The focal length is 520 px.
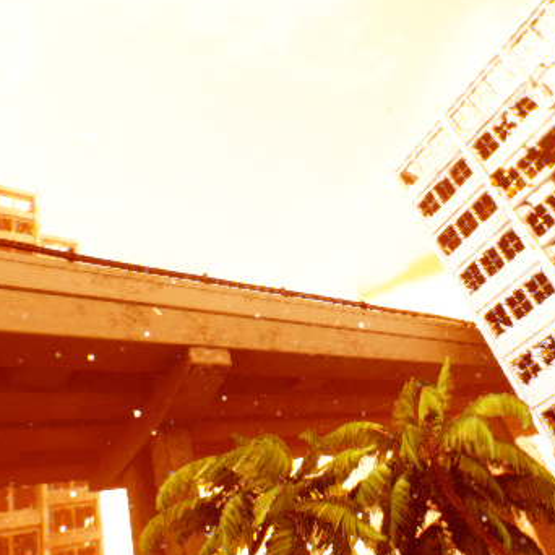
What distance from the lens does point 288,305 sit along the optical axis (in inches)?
950

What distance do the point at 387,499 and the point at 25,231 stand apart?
44861 millimetres

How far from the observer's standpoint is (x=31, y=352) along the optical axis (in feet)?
59.4

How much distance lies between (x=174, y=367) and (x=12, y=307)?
6053 mm

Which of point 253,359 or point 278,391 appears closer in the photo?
point 253,359

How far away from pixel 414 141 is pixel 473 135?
4686 mm

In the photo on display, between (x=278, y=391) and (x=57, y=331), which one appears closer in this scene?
(x=57, y=331)

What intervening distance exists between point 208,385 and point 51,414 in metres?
6.00

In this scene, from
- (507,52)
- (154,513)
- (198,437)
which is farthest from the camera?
(507,52)

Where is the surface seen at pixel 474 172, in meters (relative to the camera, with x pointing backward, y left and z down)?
(-29.41, -11.75, -6.19)

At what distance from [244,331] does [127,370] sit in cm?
461

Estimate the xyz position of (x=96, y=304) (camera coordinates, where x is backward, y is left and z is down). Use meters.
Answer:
(-18.98, 6.01, 0.95)

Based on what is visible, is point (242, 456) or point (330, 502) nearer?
point (242, 456)

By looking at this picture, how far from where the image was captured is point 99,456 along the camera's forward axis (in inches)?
1025

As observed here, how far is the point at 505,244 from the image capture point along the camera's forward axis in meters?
29.2

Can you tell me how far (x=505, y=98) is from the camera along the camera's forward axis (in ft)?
92.8

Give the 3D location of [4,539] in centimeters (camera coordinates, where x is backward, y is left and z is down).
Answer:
(-3559, 1688, 1663)

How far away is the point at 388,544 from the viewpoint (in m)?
14.5

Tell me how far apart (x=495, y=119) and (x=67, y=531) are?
4048cm

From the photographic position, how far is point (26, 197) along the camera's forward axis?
52229 millimetres

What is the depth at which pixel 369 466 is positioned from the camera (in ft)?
252

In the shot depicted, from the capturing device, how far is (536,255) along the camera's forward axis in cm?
2512

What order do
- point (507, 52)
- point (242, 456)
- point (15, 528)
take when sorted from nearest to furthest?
point (242, 456)
point (507, 52)
point (15, 528)
